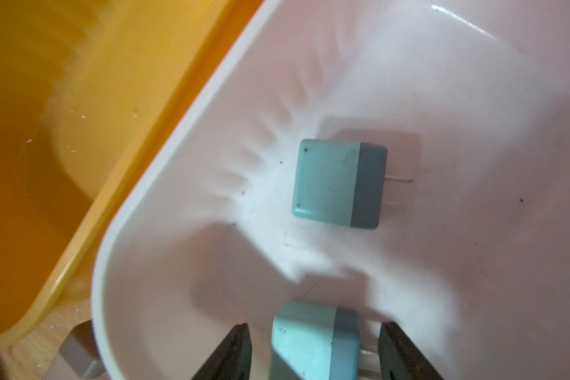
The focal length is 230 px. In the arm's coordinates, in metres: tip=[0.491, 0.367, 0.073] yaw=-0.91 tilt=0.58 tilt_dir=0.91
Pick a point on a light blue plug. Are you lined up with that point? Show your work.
Light blue plug: at (305, 353)
Going straight down, the gripper lands at: (324, 312)
Offset right in the picture ≈ -0.009 m
Offset up in the picture ≈ -0.017 m
Picture right, in the arm's axes = (cos(yaw), sin(yaw)) = (cos(-0.91), sin(-0.91)) = (0.614, -0.790)
Picture up, in the arm's axes = (-sin(yaw), cos(yaw)) = (0.790, 0.614)
Move = offset right * picture right + offset up * picture up = -0.009 * (0.614, -0.790) + (-0.017) * (0.790, 0.614) = (-0.019, -0.003) m
New position = tip + move = (0.491, 0.367) + (-0.019, -0.003) = (0.472, 0.364) m
Distance to move = sqrt((-0.019)^2 + (-0.003)^2) = 0.019 m
Lined up (within 0.02 m)? 0.019 < 0.02, so yes
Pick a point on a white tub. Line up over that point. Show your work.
White tub: at (494, 108)
Going straight down, the gripper lands at: (324, 312)
Offset right in the picture ≈ 0.093 m
Offset up in the picture ≈ 0.104 m
Picture right, in the arm's axes = (cos(yaw), sin(yaw)) = (cos(-0.91), sin(-0.91)) = (0.614, -0.790)
Picture up, in the arm's axes = (-sin(yaw), cos(yaw)) = (0.790, 0.614)
Move = offset right * picture right + offset up * picture up = 0.093 * (0.614, -0.790) + 0.104 * (0.790, 0.614) = (0.139, -0.010) m
New position = tip + move = (0.491, 0.367) + (0.139, -0.010) = (0.630, 0.357) m
Distance to move = sqrt(0.139^2 + (-0.010)^2) = 0.139 m
Lined up before moving (within 0.02 m)? 0.139 >= 0.02, so no
